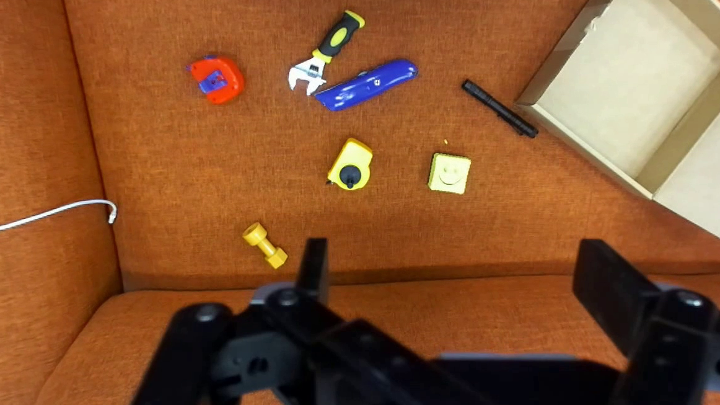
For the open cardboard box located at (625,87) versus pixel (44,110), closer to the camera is pixel (44,110).
